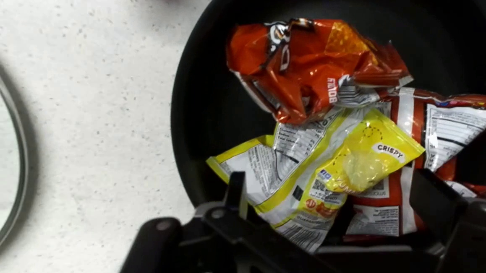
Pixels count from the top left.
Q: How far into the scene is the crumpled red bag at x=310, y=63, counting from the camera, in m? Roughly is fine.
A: Somewhere near 0.21 m.
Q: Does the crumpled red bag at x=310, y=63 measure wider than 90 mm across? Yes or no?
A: no
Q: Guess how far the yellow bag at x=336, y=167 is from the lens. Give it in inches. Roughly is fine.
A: Somewhere near 10 in.
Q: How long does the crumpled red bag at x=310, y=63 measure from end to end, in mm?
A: Looks like 119 mm.
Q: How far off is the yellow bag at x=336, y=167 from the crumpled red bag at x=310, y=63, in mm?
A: My estimate is 88 mm.
